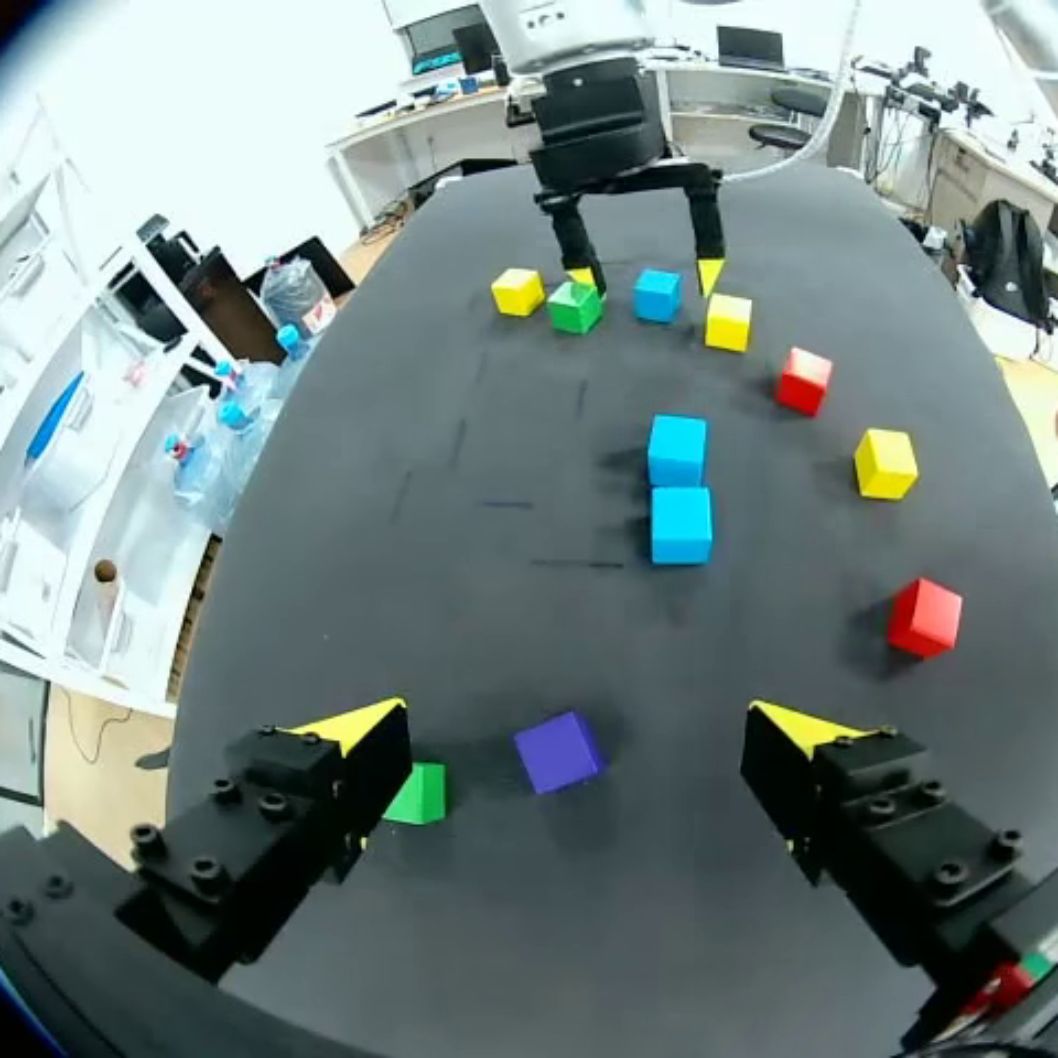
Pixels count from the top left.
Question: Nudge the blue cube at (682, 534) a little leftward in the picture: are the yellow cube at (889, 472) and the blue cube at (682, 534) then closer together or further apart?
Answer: further apart

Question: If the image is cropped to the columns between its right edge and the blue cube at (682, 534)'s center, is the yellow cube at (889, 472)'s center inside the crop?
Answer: yes

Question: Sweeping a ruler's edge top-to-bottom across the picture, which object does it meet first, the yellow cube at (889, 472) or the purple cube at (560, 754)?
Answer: the yellow cube

